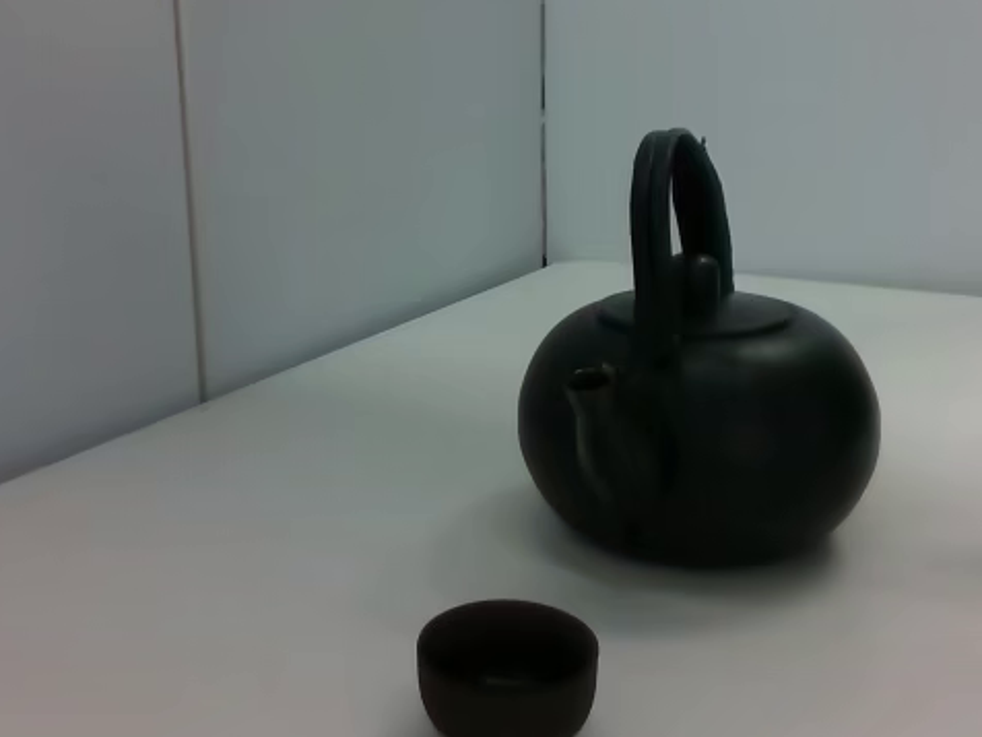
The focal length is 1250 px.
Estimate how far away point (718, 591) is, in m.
0.442
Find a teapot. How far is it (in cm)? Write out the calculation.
Pixel: (698, 411)
Edges: (582, 308), (875, 456)
Apparent size = sqrt((875 - 582)**2 + (456 - 308)**2) = 328 px
Real size ~ 11.9 cm
Depth = focal length * real size / apparent size = 1250 * 11.9 / 328 = 45.4 cm
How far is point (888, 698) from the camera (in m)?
0.373
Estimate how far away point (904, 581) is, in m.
0.445
